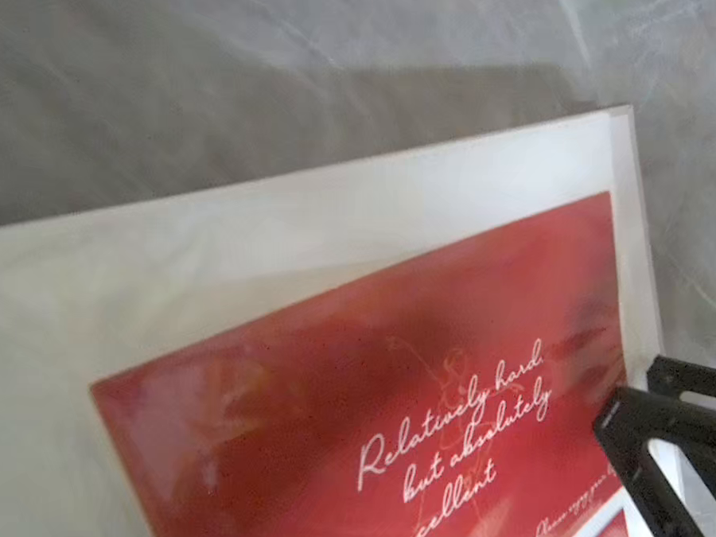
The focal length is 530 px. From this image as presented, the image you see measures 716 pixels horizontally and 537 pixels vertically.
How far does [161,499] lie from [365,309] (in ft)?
0.17

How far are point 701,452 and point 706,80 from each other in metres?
0.18

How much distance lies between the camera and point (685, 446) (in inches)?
4.66

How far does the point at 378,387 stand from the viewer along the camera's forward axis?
0.395ft

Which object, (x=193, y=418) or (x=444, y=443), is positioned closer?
(x=193, y=418)

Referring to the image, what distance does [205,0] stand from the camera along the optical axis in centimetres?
12.3

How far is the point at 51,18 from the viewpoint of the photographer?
0.11m

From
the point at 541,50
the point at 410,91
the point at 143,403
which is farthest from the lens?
the point at 541,50

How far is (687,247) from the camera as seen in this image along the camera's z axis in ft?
0.70

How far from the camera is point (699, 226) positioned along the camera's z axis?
0.715 feet

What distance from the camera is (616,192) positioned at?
0.588 feet

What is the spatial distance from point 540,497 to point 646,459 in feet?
0.11

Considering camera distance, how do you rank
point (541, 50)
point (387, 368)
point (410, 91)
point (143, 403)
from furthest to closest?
point (541, 50) → point (410, 91) → point (387, 368) → point (143, 403)

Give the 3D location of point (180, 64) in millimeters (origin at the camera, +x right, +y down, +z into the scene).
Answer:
(-33, -37, 120)

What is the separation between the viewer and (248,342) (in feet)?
0.36

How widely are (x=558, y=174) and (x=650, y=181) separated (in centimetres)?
6.6

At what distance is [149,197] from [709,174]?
22.6 centimetres

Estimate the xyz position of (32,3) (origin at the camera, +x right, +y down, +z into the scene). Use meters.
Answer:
(-0.053, -0.041, 0.110)

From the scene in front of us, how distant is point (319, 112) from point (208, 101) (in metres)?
0.02

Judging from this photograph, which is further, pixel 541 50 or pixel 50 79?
pixel 541 50

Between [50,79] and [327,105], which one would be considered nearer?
[50,79]

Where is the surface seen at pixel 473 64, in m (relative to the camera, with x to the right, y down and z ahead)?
(0.035, -0.055, 0.157)

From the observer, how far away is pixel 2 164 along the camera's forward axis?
106mm
